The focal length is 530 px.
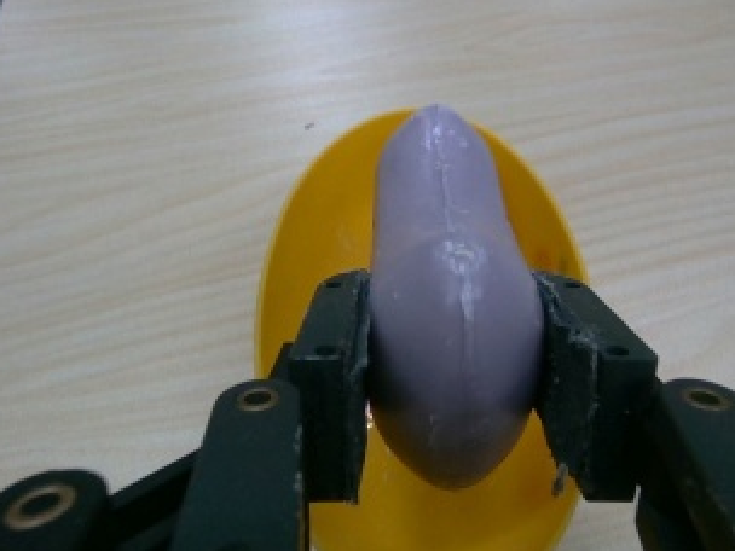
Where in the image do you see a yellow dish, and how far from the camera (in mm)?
(305,245), 154 mm

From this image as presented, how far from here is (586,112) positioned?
0.769ft

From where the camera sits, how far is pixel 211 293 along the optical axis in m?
0.196

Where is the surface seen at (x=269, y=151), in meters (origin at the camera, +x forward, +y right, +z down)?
(0.234, -0.042, -0.055)

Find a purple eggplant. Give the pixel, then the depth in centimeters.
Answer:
[450, 312], 7.8 centimeters

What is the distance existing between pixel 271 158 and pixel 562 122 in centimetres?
13.1

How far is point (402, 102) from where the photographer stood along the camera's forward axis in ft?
0.804

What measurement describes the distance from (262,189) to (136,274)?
58 millimetres

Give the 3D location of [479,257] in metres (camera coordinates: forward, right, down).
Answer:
(0.082, 0.018, -0.003)

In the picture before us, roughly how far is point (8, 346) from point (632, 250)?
0.745 feet

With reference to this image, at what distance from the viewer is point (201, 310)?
19.2cm

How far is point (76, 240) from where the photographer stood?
213mm

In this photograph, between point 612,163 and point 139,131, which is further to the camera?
point 139,131

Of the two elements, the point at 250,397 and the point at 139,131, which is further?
the point at 139,131

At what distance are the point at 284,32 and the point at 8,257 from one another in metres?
0.168

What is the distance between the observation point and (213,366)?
0.591ft

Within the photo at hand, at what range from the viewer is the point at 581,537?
0.143m

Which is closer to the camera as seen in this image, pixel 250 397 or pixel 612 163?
pixel 250 397

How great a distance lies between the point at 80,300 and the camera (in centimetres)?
19.8
